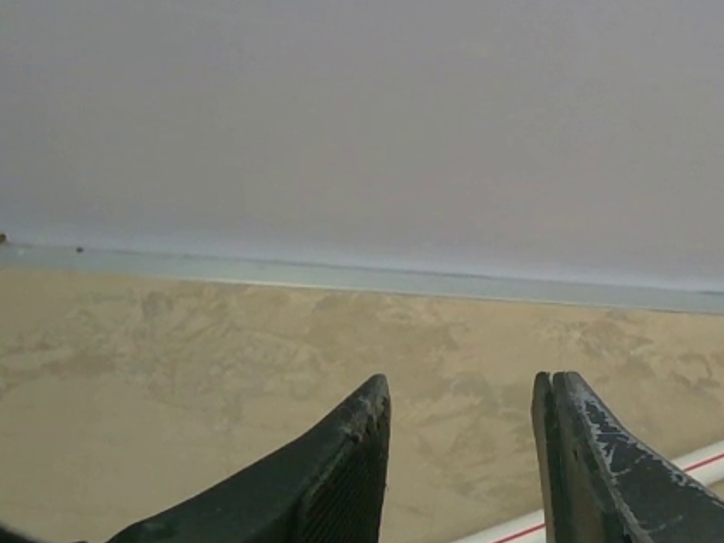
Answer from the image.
Estimate the true distance between the point at (527, 313) and the point at (431, 417). Answer in centimeters. Return JSON.

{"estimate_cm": 12.1}

How far is the point at (617, 135) from where the picture was taken in centimeters? Return JSON.

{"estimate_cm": 49.0}

At what distance from the camera does the point at (673, 447) appear in centimeters? Return JSON.

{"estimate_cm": 51.4}

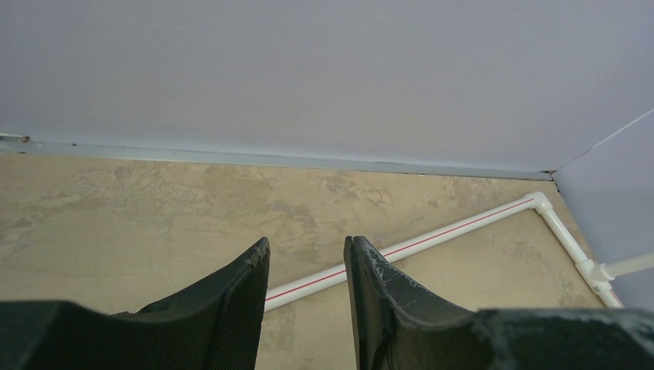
Estimate the true distance between the point at (275, 304) and the point at (171, 222). Answer in centimeters. Return JSON.

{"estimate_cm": 19.4}

How far is the point at (395, 183) from where the picture was taken in centimeters? Return JSON.

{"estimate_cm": 65.7}

At what distance from the camera does the point at (171, 222) appear in centimeters? Return JSON.

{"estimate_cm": 47.6}

